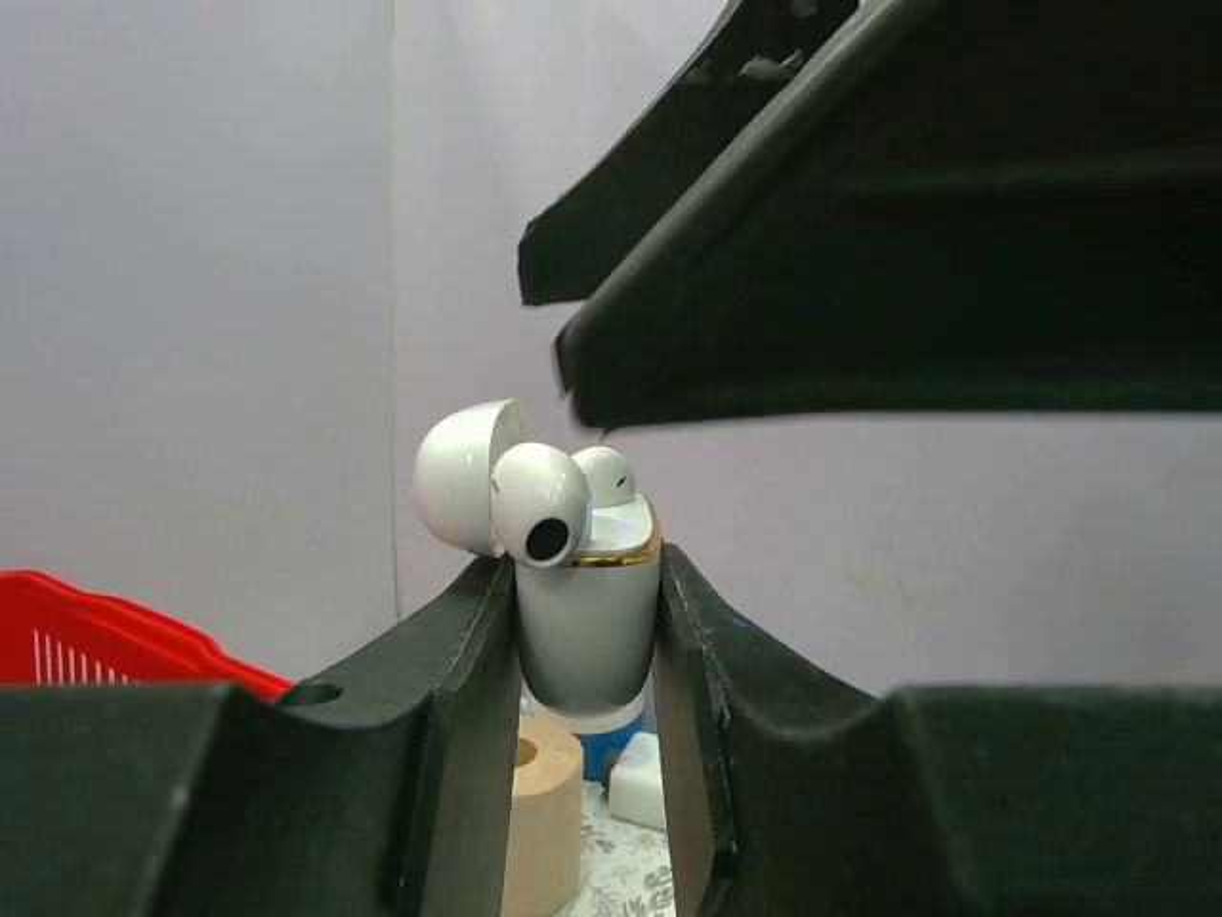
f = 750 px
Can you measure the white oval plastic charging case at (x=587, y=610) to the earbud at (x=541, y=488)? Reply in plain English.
~1.9 cm
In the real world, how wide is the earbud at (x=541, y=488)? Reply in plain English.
Around 1.4 cm, I'd say.
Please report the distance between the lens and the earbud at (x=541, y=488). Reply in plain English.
I'd estimate 10.3 cm.
